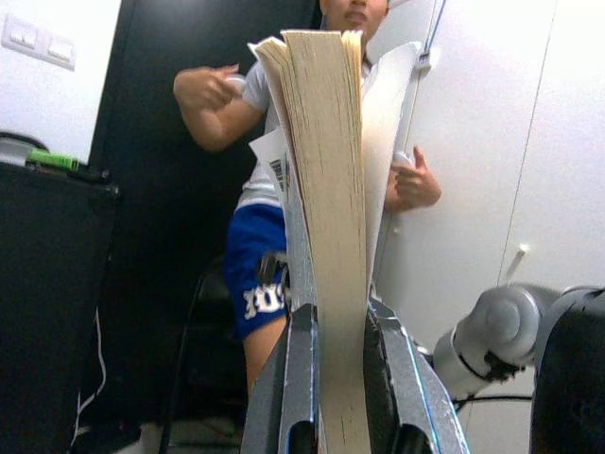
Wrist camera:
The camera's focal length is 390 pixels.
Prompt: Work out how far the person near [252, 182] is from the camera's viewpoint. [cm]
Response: Roughly 91.1 cm from the viewpoint.

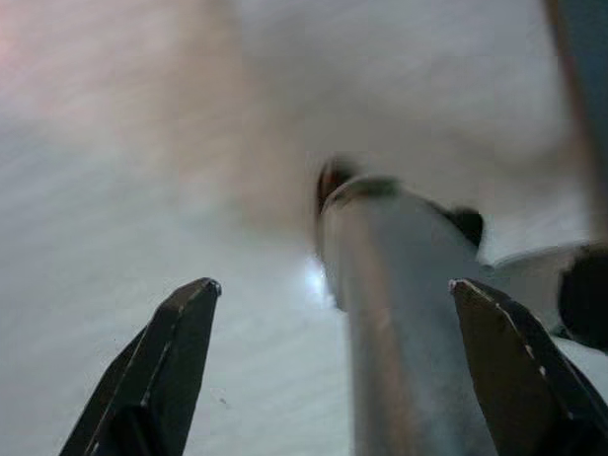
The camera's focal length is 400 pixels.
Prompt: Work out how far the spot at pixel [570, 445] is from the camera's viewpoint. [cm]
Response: Roughly 6.7 cm from the viewpoint.

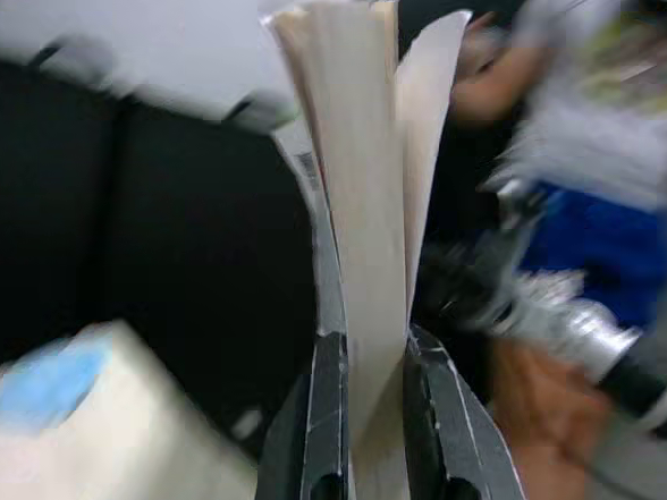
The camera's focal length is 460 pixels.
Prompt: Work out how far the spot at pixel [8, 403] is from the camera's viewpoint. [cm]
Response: Roughly 31.4 cm from the viewpoint.

